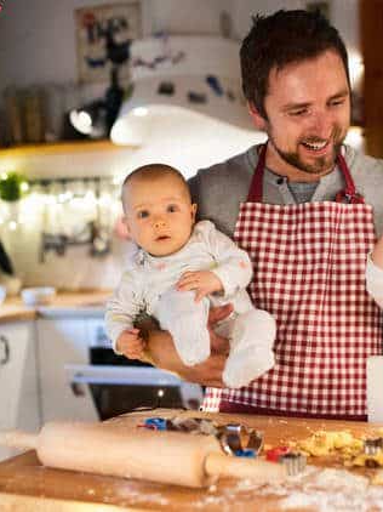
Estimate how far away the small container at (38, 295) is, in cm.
371.5
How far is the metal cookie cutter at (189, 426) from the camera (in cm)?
139.0
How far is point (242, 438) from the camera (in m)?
1.289
